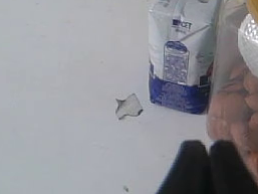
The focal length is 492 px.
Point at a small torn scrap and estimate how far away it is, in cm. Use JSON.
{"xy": [126, 105], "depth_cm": 38.5}
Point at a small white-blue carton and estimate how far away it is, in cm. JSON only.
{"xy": [184, 41], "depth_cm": 32.7}
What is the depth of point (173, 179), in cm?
9.6
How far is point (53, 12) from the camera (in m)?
0.45
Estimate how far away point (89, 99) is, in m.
0.39
